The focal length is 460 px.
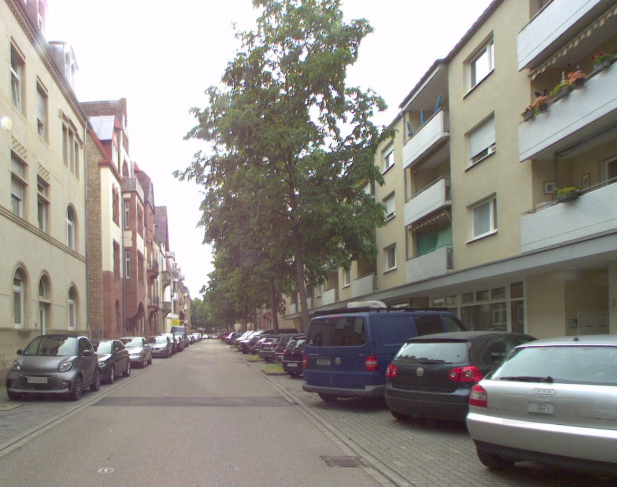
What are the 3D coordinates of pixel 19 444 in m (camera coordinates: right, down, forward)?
(-3.95, 2.68, 5.32)

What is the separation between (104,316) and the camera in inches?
1055

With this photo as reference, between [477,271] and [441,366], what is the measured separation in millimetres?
9754

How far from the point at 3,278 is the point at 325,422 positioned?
420 inches

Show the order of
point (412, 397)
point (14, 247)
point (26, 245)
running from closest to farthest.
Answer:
1. point (412, 397)
2. point (14, 247)
3. point (26, 245)

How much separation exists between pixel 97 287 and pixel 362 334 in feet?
74.6

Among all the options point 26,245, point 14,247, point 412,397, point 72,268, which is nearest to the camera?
point 412,397

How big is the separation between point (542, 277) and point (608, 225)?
3.02m

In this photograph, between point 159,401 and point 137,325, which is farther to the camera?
point 137,325

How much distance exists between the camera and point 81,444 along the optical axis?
17.9 feet

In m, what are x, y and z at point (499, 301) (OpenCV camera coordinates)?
(6.28, 2.11, 17.83)

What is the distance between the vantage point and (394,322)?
32.2 feet

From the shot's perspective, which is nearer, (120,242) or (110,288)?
(110,288)

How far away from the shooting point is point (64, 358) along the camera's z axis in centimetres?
950

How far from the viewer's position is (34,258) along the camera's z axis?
15055 mm

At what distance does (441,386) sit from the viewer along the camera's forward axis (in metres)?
7.22

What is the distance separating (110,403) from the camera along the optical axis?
921 centimetres

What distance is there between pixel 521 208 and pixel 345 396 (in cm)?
1045

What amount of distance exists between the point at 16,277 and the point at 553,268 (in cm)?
1643

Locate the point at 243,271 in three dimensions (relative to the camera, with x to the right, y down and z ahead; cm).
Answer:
(-436, 175, 3037)

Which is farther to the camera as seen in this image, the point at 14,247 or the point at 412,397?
the point at 14,247

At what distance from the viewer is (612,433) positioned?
4.28 meters

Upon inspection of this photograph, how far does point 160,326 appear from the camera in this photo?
52737 millimetres
